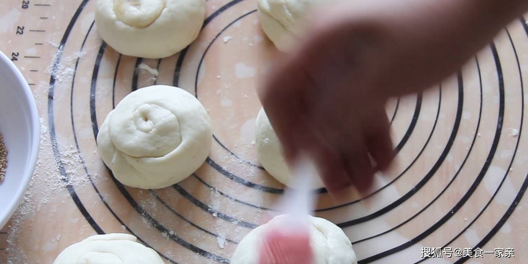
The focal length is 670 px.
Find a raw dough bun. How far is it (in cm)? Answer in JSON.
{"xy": [155, 137], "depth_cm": 47.1}
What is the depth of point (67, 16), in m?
0.545
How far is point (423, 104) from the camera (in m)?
0.517
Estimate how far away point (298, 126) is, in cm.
38.5
